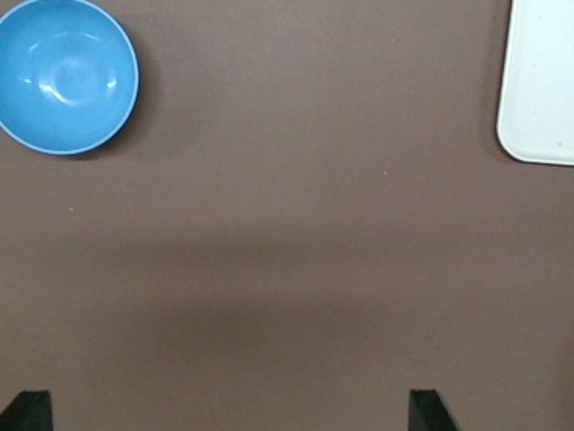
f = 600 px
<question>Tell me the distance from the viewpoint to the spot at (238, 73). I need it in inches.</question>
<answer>Maybe 21.8 inches.</answer>
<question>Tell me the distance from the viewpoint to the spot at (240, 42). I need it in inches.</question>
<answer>Maybe 21.6 inches.</answer>
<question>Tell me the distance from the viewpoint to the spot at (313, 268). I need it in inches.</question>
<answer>Maybe 23.2 inches.</answer>
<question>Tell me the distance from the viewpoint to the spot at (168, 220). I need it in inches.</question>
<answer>Maybe 22.7 inches.</answer>
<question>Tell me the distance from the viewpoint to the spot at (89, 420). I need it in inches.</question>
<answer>Maybe 23.9 inches.</answer>
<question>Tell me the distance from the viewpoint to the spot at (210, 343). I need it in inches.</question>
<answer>Maybe 23.5 inches.</answer>
